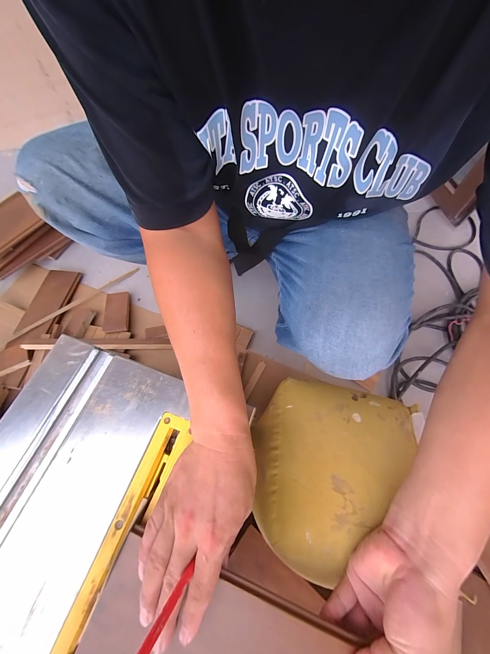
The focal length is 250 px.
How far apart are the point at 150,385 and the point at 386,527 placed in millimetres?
306

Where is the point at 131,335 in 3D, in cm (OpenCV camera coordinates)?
(-29.6, 2.3, 66.3)

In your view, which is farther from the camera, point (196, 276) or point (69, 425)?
point (69, 425)

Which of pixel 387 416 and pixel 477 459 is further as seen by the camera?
pixel 387 416

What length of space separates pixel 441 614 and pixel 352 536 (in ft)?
0.295

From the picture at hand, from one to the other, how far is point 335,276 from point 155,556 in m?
0.330

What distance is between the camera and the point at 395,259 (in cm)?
30.7

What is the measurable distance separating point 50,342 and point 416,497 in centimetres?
76.9

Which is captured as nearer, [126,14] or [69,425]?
[126,14]

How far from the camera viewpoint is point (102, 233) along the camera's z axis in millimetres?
419

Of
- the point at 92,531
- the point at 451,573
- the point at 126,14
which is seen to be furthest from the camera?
the point at 92,531

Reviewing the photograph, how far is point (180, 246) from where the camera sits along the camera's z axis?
27.9 centimetres

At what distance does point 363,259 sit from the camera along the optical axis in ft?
0.981

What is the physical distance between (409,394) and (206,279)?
601 mm

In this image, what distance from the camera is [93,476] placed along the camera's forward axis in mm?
298

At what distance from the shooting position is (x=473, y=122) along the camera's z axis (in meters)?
0.177

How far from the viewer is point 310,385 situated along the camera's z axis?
402 millimetres

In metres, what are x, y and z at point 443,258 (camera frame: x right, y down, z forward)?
(0.607, -0.209, 0.778)

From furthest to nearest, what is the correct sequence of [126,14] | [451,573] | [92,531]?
1. [92,531]
2. [451,573]
3. [126,14]

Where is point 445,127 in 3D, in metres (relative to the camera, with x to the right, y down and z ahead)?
(0.145, -0.144, 0.183)

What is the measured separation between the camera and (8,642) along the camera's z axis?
9.53 inches

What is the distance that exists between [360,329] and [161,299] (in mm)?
223

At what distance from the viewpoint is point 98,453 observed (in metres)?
0.307
